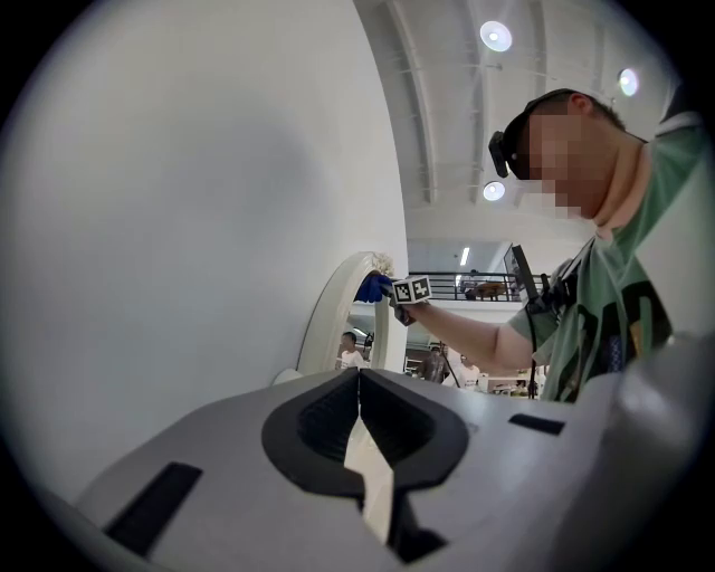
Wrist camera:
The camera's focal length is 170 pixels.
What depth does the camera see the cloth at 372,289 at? 55.5 cm
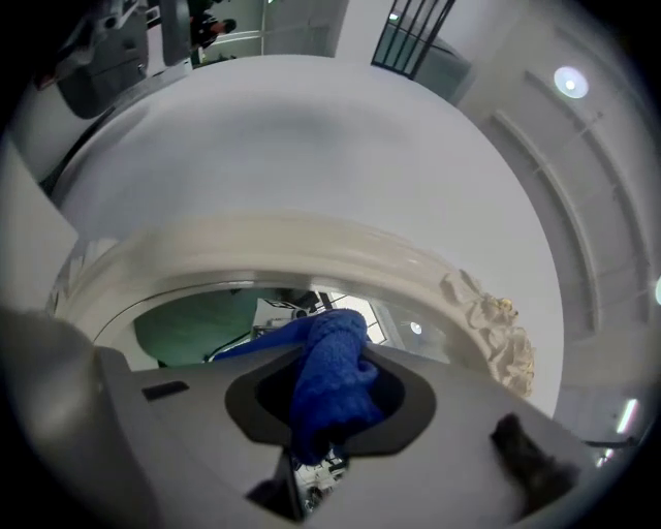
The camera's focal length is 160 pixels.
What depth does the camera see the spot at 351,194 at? 18.5 cm
